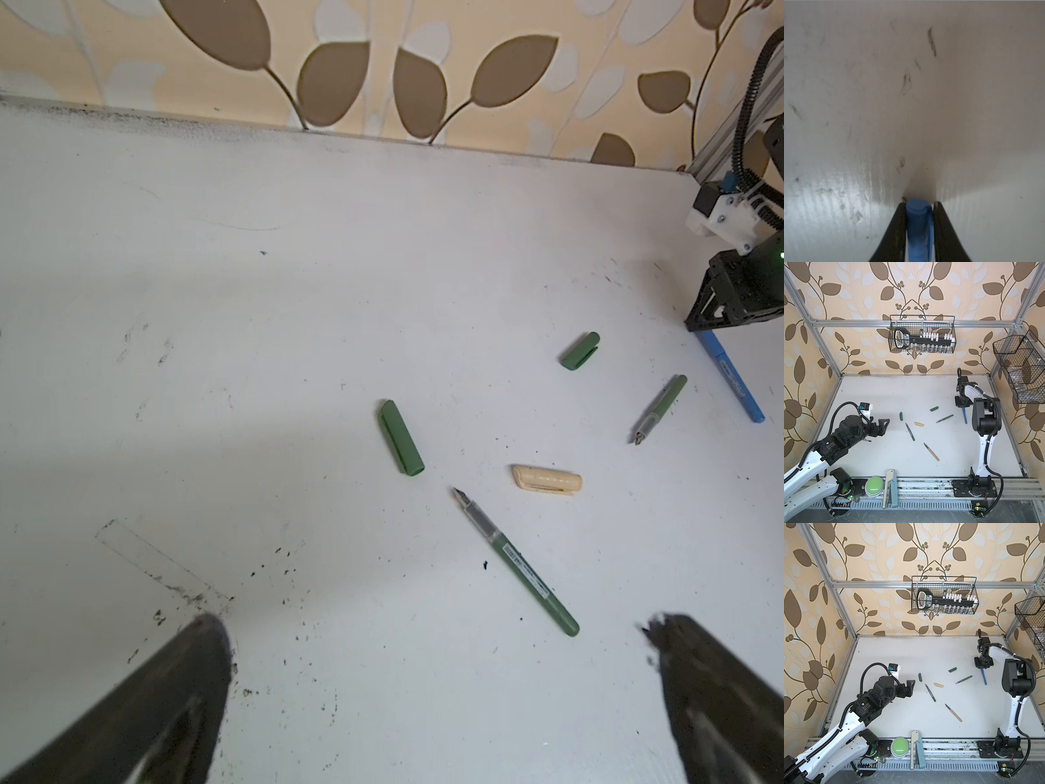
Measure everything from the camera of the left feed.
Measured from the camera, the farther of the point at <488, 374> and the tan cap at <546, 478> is the point at <488, 374>.
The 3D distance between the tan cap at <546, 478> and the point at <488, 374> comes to 0.103 metres.
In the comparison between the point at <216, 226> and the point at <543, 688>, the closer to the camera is the point at <543, 688>.
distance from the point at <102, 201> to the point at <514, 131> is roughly 0.494 metres
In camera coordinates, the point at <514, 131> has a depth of 0.594 metres.
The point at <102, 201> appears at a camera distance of 0.400 metres.
